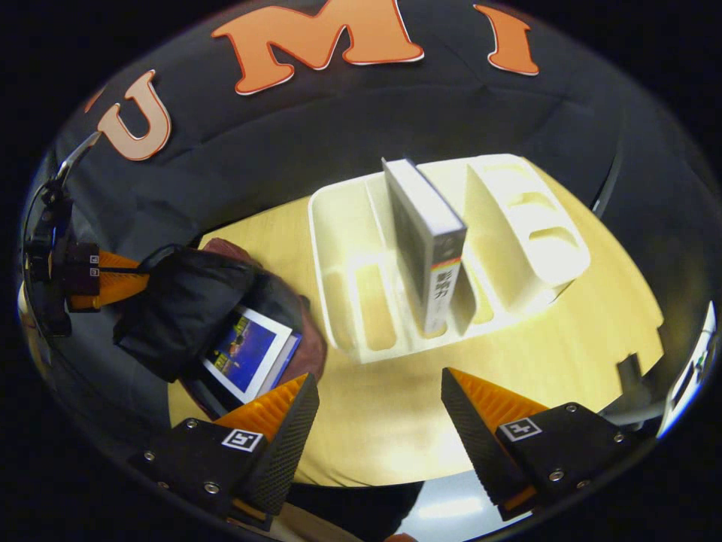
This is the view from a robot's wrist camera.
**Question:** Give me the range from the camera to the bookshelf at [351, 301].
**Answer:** Somewhere near 0.404 meters.

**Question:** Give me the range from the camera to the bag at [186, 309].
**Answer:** Somewhere near 0.269 meters.

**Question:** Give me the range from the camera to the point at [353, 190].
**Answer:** Somewhere near 0.323 meters.

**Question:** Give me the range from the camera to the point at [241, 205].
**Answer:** Somewhere near 0.592 meters.

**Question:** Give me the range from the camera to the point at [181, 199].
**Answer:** Somewhere near 0.493 meters.

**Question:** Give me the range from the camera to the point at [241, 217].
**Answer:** Somewhere near 0.632 meters.

